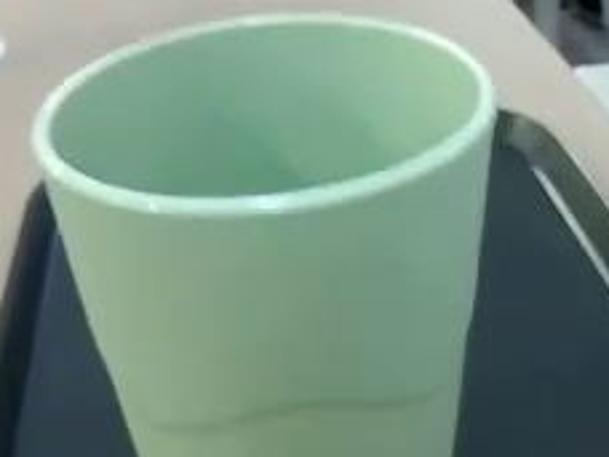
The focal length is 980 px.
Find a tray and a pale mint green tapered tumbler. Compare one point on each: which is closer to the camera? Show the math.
Tray: pixel (607, 436), depth ≈ 31.4 cm
Pale mint green tapered tumbler: pixel (321, 196), depth ≈ 14.6 cm
Depths: 14.6 < 31.4
Closer: pale mint green tapered tumbler
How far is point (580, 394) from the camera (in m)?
0.33
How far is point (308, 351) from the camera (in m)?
0.16
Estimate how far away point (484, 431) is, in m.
0.32
